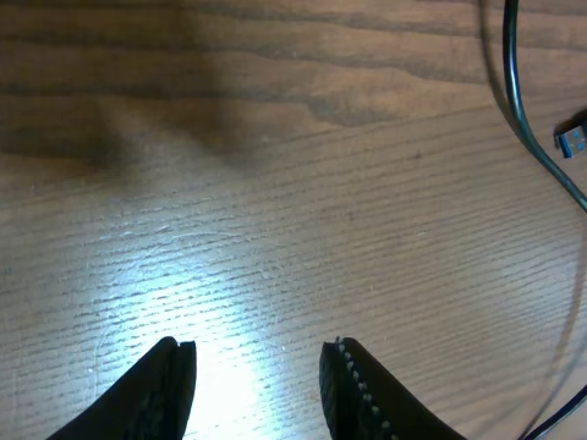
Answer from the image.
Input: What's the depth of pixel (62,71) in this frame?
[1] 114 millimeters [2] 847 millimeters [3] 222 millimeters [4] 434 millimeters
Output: 1
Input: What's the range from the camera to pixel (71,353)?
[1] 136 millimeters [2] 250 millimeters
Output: 1
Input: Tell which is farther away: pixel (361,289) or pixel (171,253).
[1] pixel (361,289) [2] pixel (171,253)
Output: 1
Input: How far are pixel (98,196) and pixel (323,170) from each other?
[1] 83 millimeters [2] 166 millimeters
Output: 1
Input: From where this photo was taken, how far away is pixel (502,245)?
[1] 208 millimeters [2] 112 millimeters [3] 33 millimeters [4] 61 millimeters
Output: 1
